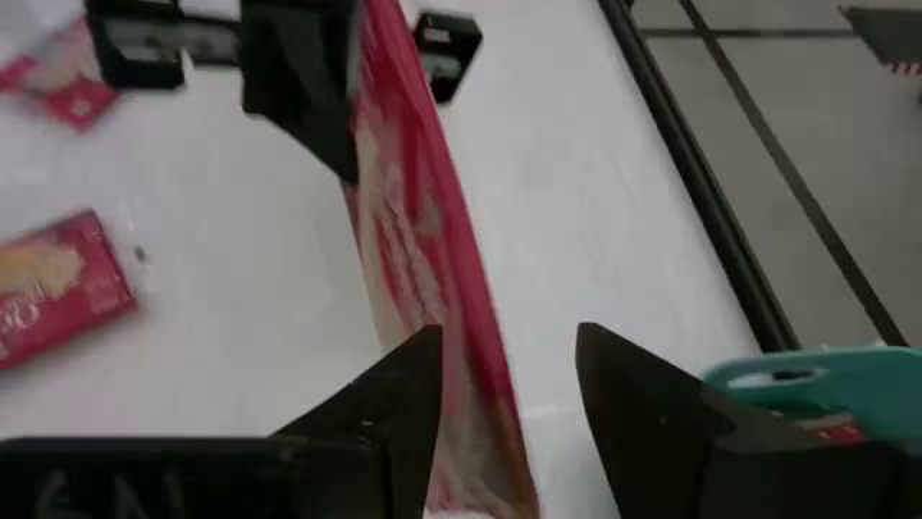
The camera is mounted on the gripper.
Is more or less of the red popcorn bag at (65, 294) found on the photo's right half than on its left half? Less.
If this photo were rotated 180 degrees, would the teal basket at (862, 381) end up right of centre? No.
If you push the teal basket at (862, 381) toward the centre of the photo, on which side of it are you, right or left? Right.
